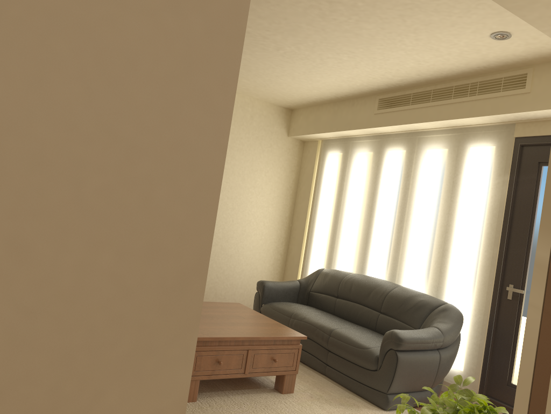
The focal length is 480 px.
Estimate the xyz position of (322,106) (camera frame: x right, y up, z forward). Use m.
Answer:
(0.63, 1.34, 6.38)

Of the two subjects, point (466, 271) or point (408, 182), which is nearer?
point (466, 271)

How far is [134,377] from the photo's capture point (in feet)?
1.82

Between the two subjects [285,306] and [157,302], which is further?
[285,306]

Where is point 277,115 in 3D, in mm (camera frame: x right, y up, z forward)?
(35, 1320, 6866)

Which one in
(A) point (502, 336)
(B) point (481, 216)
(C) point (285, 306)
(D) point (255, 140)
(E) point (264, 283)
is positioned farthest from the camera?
(D) point (255, 140)

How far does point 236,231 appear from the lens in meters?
6.63

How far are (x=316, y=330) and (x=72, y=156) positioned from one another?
14.4ft

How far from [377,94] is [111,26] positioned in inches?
209

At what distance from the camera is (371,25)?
371 cm

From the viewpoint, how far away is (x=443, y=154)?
4970 mm

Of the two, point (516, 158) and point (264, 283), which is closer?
point (516, 158)

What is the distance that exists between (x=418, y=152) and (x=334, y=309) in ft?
6.49

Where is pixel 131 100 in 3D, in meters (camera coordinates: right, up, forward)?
(-0.16, 0.12, 0.53)

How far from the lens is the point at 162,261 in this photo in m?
0.56

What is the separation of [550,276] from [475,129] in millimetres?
3869

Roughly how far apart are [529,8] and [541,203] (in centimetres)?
230

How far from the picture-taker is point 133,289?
0.55m

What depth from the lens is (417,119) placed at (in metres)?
4.97

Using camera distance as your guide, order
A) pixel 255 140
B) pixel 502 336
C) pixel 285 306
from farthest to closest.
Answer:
pixel 255 140 → pixel 285 306 → pixel 502 336

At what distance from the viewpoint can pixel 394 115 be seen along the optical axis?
5255 mm

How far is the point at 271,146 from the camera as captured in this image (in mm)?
6843

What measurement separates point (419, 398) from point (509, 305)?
113 centimetres
